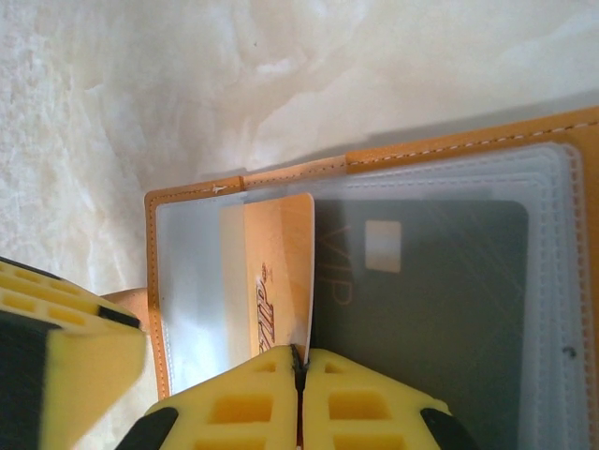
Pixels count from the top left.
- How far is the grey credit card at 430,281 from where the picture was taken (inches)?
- 3.2 in
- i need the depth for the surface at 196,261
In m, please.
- 0.138 m
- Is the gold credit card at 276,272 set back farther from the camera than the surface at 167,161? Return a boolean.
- False
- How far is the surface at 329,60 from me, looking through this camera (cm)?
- 10.2 cm
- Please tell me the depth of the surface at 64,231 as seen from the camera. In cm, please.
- 23.2 cm
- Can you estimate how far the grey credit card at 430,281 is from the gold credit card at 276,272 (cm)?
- 4.0 cm
